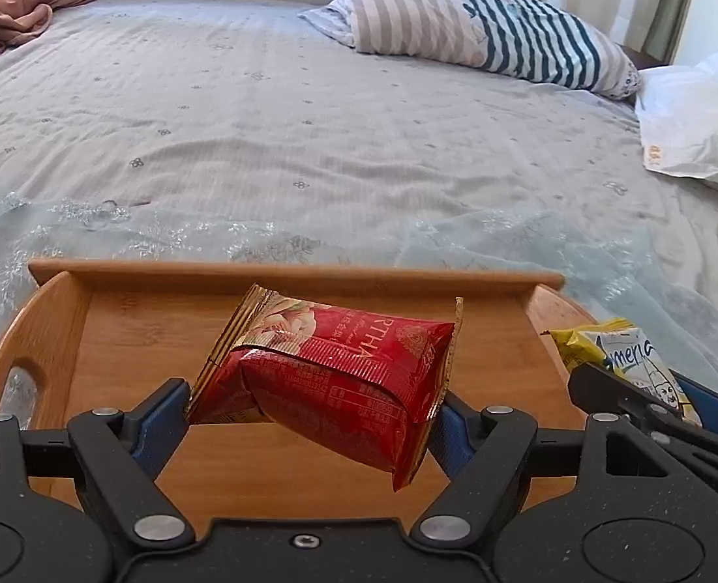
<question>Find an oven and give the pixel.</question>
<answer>No oven in view.</answer>
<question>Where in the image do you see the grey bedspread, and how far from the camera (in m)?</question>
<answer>(242, 133), 0.48 m</answer>
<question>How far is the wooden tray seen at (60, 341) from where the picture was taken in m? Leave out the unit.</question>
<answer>0.23</answer>
